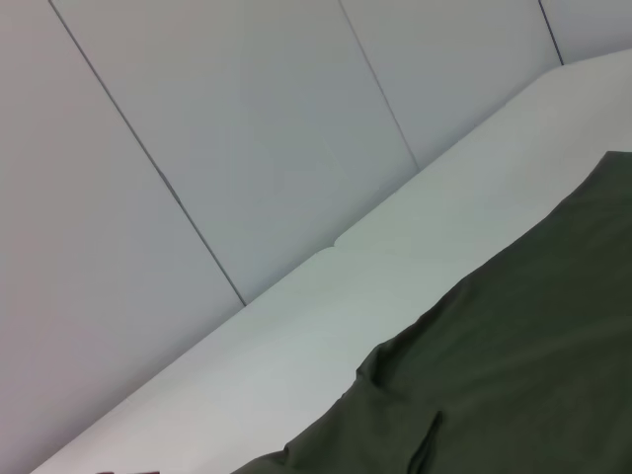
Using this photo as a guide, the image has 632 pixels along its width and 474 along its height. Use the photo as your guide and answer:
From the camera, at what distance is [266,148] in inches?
35.39

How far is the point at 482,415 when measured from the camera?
428 mm

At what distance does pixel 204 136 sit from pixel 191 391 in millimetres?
354

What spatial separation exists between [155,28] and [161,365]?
46.3 cm

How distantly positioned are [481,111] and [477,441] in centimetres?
79.8

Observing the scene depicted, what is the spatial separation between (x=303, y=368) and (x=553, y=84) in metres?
0.73

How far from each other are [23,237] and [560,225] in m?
0.63

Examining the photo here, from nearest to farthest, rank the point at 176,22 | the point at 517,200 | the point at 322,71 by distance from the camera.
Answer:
the point at 517,200 → the point at 176,22 → the point at 322,71

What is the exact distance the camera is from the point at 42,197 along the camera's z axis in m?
0.76

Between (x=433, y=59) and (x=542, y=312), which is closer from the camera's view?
(x=542, y=312)

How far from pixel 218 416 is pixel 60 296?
0.30 meters

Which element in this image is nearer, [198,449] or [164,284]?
[198,449]

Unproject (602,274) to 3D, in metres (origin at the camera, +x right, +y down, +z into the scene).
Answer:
(0.235, 0.029, 0.505)

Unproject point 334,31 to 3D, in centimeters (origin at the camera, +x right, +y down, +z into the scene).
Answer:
(2.0, -32.2, 92.9)

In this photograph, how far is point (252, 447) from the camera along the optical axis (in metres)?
0.55

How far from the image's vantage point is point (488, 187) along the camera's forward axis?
80.7 centimetres

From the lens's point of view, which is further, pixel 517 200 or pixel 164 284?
pixel 164 284

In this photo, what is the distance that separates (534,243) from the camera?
1.980 ft

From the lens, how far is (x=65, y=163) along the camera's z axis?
770 millimetres

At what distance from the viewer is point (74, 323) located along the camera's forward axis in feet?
2.61

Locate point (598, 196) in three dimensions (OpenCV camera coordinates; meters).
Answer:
(0.286, -0.045, 0.623)

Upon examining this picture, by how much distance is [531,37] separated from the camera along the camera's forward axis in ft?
3.67

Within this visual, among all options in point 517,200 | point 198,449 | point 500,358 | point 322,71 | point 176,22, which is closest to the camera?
point 500,358
